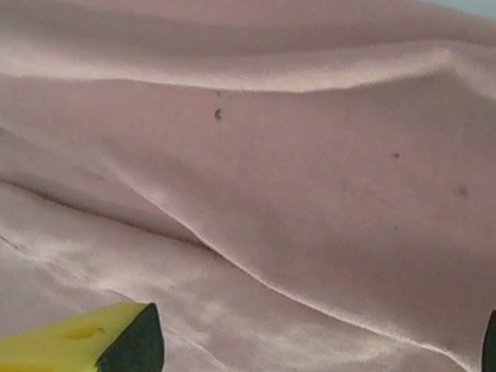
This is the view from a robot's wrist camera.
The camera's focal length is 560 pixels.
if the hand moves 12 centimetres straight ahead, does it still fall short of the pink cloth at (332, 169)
no

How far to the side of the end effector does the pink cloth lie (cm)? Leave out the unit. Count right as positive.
+0.3

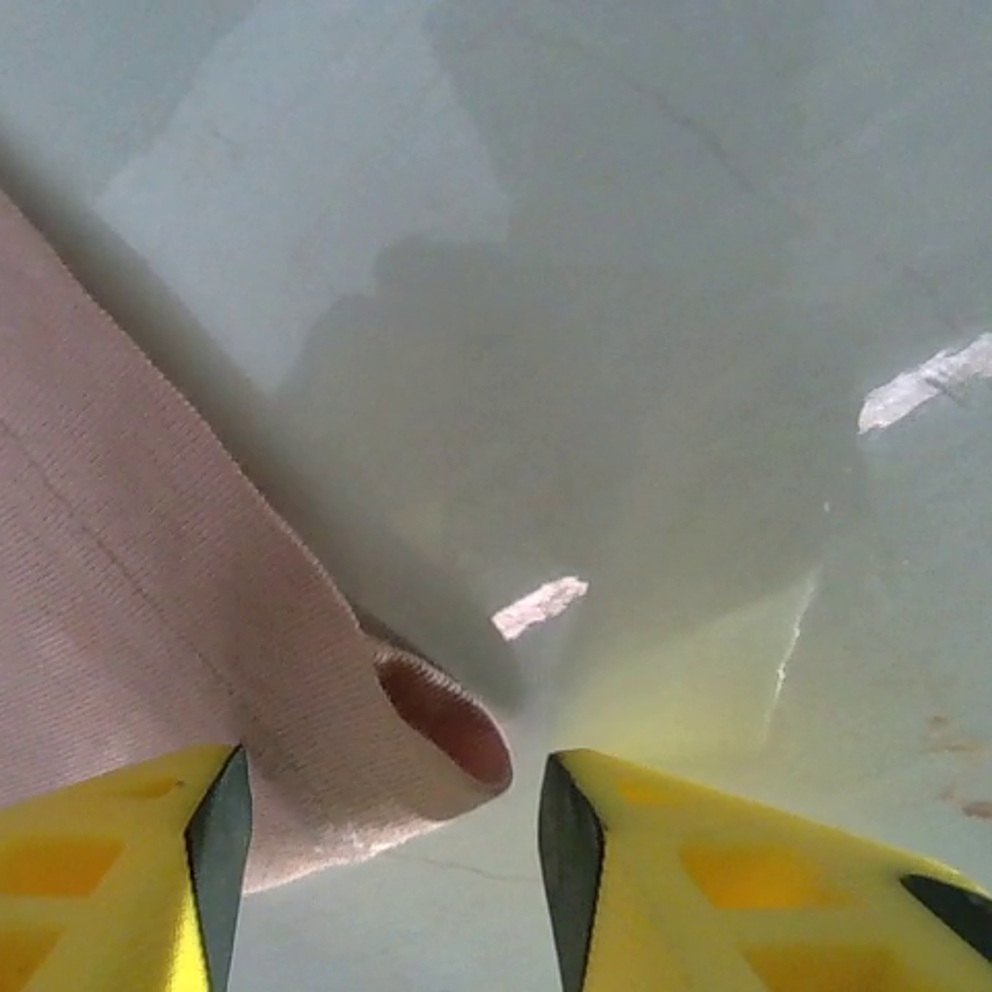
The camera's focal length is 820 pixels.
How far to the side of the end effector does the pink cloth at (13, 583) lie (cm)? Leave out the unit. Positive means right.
-4.8

